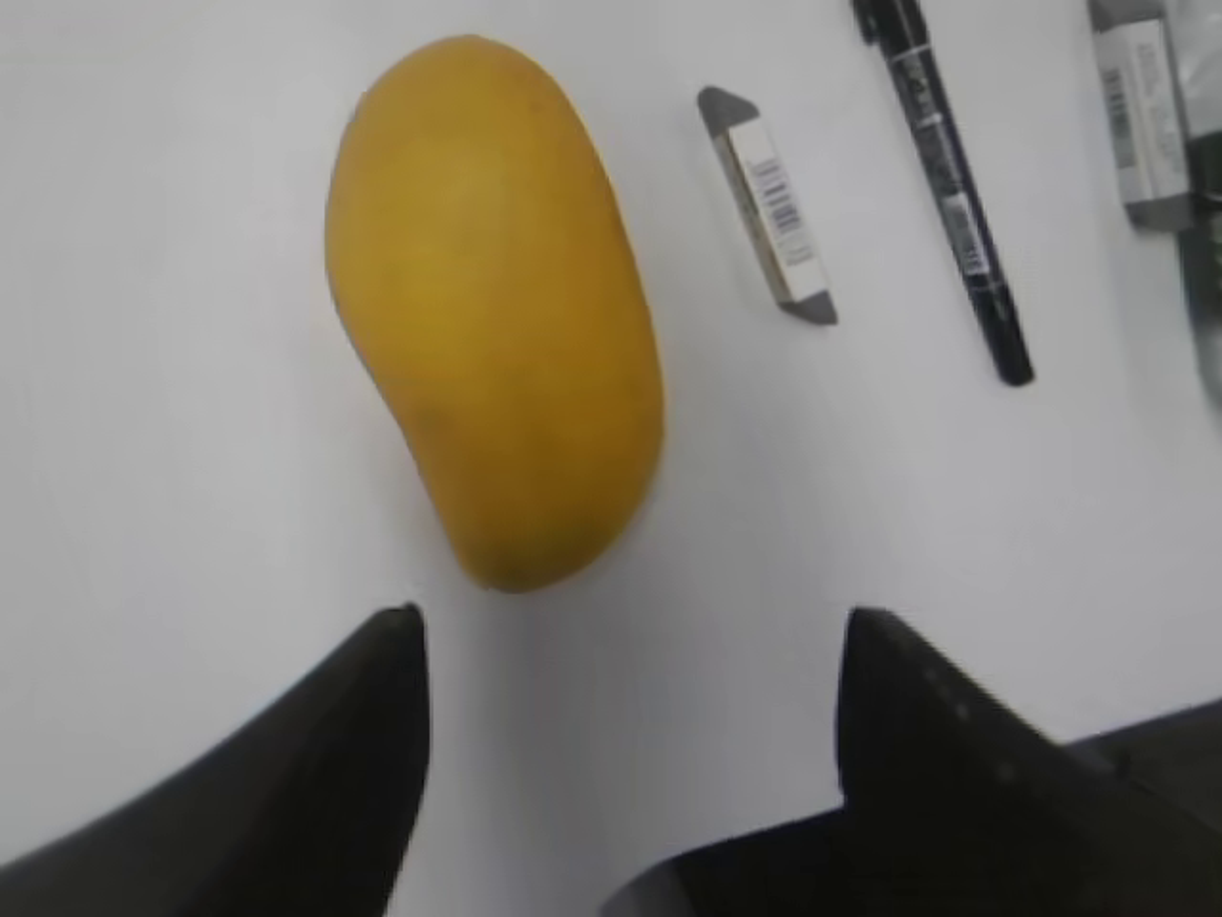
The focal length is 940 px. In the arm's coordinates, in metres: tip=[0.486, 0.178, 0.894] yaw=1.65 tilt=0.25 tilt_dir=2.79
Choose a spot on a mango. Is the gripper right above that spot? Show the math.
Mango: pixel (482, 266)
Spot straight below the gripper: (584, 533)
Gap right in the image ≈ -0.021 m
Gap up in the image ≈ 0.057 m
Image right, in the arm's axes = (cos(yaw), sin(yaw)) = (cos(1.65), sin(1.65)) = (-0.079, 0.997)
Image up, in the arm's axes = (-sin(yaw), cos(yaw)) = (-0.997, -0.079)
Move = gap right × image right + gap up × image up = -0.021 × (-0.079, 0.997) + 0.057 × (-0.997, -0.079) = (-0.055, -0.025) m
New position = tip + move = (0.486, 0.178) + (-0.055, -0.025) = (0.431, 0.153) m
Distance to move = √((-0.055)² + (-0.025)²) = 0.060 m
Lined up (within 0.02 m)? 0.060 ≥ 0.02, so no
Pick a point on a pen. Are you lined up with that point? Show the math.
Pen: pixel (974, 237)
Spot straight below the gripper: (584, 533)
Gap right in the image ≈ 0.104 m
Gap up in the image ≈ 0.067 m
Image right, in the arm's axes = (cos(yaw), sin(yaw)) = (cos(1.65), sin(1.65)) = (-0.079, 0.997)
Image up, in the arm's axes = (-sin(yaw), cos(yaw)) = (-0.997, -0.079)
Move = gap right × image right + gap up × image up = 0.104 × (-0.079, 0.997) + 0.067 × (-0.997, -0.079) = (-0.075, 0.098) m
New position = tip + move = (0.486, 0.178) + (-0.075, 0.098) = (0.411, 0.276) m
Distance to move = √((-0.075)² + 0.098²) = 0.123 m
Lined up (within 0.02 m)? 0.123 ≥ 0.02, so no
